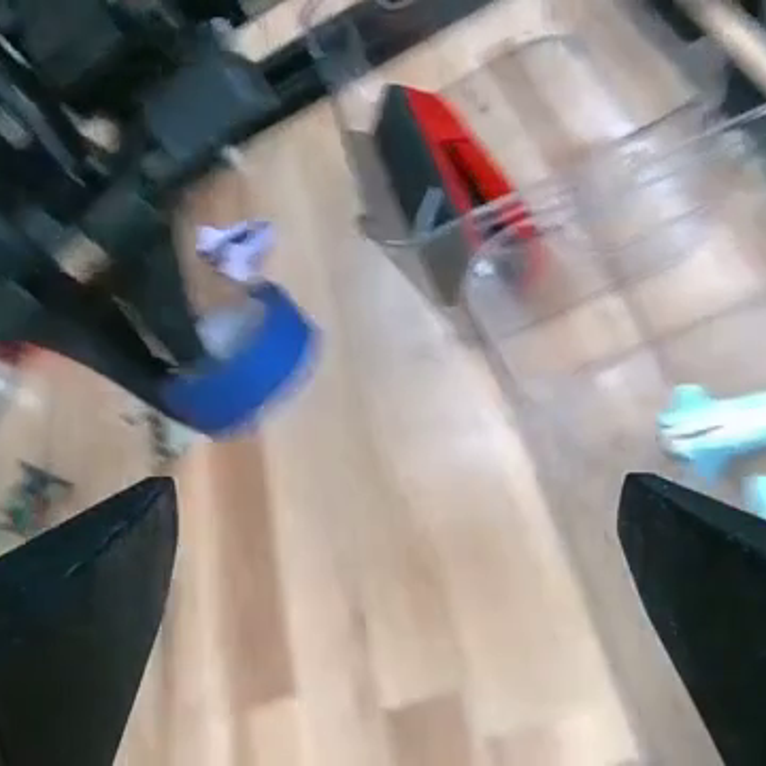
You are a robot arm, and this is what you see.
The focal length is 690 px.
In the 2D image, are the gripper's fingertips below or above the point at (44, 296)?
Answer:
Below
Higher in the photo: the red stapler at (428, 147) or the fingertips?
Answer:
The red stapler at (428, 147)
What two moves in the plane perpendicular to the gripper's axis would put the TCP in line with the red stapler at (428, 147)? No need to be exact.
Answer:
Right: 4 cm, then up: 4 cm
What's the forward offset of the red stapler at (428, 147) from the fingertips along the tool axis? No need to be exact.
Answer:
33 cm
